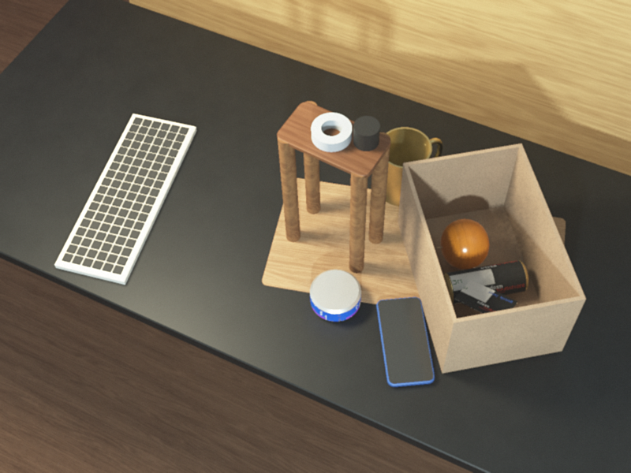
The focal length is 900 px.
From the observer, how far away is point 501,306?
1.420 meters

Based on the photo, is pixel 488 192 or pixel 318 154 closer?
pixel 318 154

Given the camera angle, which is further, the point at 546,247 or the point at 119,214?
the point at 119,214

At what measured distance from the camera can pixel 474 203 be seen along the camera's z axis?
62.46 inches

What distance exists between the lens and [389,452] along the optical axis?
219.0 cm

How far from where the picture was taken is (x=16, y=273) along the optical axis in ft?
8.202

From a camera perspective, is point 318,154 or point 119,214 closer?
point 318,154

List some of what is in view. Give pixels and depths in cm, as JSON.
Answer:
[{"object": "phone", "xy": [405, 342], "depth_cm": 145.9}, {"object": "keyboard", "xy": [126, 199], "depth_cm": 162.6}, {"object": "cylinder", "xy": [366, 133], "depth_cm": 131.5}]

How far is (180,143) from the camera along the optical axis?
66.68 inches

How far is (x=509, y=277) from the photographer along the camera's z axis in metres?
1.470

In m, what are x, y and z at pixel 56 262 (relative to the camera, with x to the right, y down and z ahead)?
(-0.449, 0.046, 1.554)

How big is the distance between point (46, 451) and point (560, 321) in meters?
1.400

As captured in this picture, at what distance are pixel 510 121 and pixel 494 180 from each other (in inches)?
16.06

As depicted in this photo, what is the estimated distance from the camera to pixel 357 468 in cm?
217.0

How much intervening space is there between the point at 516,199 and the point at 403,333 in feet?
1.003

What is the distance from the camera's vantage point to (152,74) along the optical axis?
1.817 m

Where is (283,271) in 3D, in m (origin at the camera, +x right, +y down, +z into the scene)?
(-0.055, 0.061, 1.548)

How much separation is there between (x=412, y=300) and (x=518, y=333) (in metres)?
0.204
